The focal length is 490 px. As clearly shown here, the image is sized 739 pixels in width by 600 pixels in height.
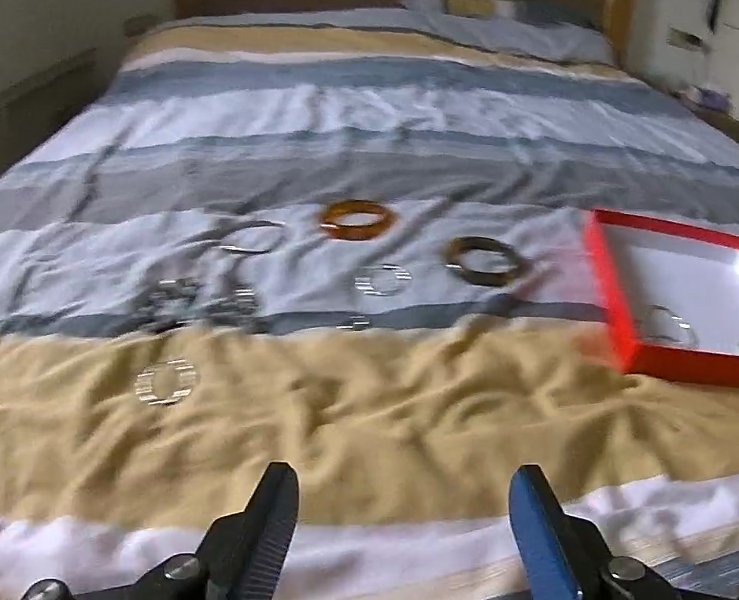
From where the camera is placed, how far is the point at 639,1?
1.57 metres

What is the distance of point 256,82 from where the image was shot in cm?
106.0

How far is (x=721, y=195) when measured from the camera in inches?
24.08

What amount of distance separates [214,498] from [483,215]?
0.40 metres

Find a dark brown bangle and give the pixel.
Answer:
[488,259]

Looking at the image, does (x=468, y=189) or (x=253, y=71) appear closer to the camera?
(x=468, y=189)

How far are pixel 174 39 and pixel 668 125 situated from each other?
56.76 inches

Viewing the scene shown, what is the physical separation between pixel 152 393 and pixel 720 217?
2.344 ft

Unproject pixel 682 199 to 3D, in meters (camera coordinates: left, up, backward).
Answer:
(-0.446, 0.157, -0.585)

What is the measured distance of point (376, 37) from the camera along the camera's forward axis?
1370mm

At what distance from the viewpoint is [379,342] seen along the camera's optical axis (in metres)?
0.37

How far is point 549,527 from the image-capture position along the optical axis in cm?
8.8

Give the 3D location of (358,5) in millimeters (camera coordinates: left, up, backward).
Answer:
(61, 1148, -1639)

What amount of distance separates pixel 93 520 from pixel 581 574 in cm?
28.8

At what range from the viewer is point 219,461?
285 millimetres

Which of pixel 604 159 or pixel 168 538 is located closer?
pixel 168 538

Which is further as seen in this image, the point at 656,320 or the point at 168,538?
the point at 656,320

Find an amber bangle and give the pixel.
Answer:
(358, 217)

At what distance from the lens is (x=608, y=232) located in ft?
1.57
